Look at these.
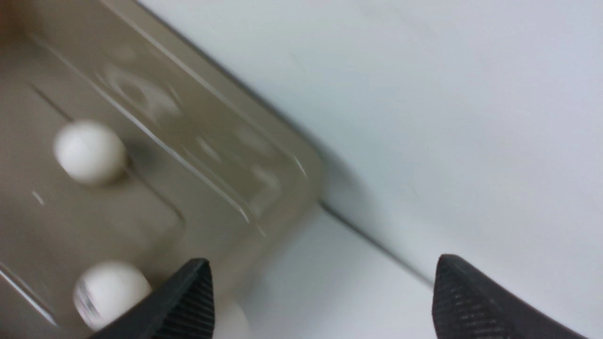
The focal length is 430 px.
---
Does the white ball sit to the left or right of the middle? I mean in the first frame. left
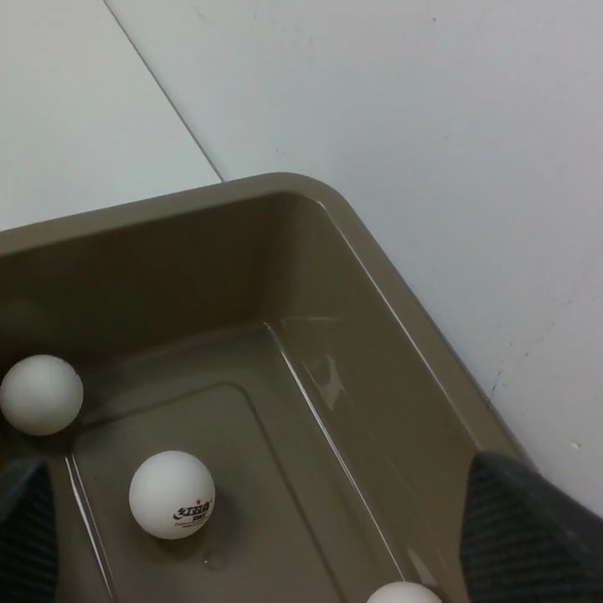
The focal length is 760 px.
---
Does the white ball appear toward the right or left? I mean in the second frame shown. left
